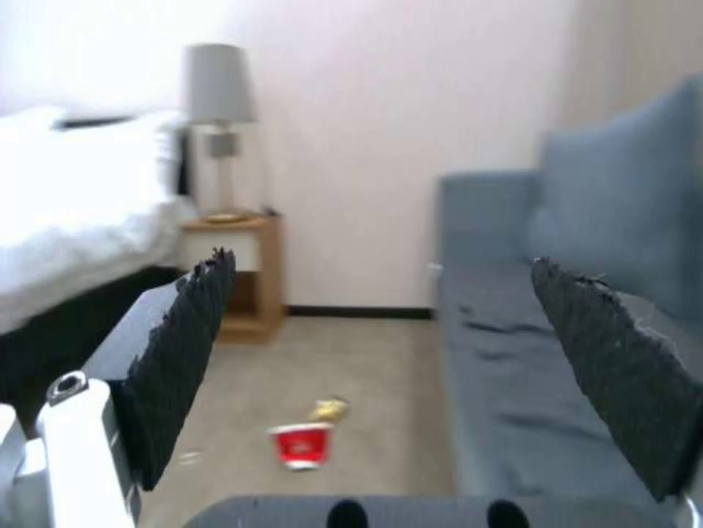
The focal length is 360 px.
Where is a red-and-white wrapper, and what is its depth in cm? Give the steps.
Pixel: (304, 442)
Opposite edges: (278, 448), (329, 444)
Apparent size = √((329 − 278)² + (448 − 444)²) = 51 px
True size ≈ 14.9 cm
Depth = focal length × true size / apparent size = 360 × 14.9 / 51 = 105.2 cm
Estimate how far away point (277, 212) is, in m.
1.90
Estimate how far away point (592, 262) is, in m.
1.16
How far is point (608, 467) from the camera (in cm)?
50.7
